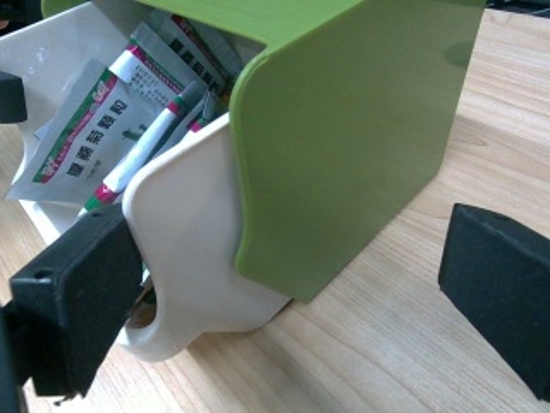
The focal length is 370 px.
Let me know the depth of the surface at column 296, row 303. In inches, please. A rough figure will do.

approximately 7 in

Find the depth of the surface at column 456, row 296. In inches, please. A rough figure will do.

approximately 4 in

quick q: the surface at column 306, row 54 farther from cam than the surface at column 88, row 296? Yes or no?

yes

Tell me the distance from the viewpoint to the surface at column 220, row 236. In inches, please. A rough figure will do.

approximately 4 in

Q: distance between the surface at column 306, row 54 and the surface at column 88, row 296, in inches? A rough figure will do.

approximately 3 in

